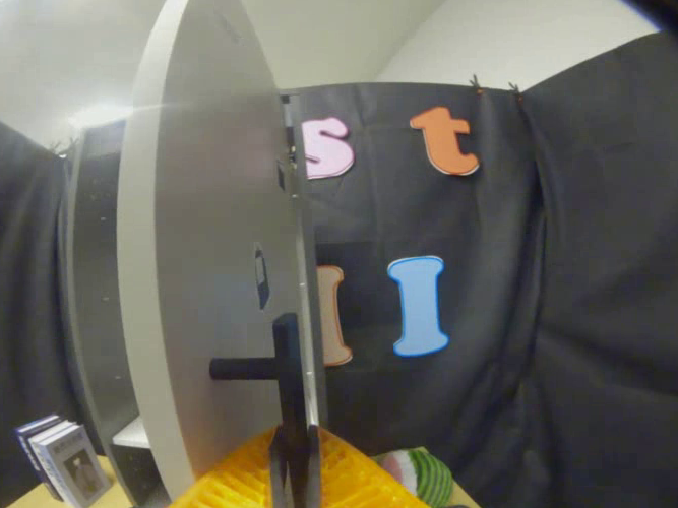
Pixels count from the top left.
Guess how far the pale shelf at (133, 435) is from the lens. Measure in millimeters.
about 394 millimeters
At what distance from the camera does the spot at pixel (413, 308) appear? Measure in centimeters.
about 83.7 centimeters
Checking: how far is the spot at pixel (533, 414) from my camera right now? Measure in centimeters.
about 78.9 centimeters
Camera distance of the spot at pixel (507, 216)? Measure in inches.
about 32.7 inches
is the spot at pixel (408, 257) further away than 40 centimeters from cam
yes
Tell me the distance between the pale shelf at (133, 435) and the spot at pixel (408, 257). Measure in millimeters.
about 761 millimeters
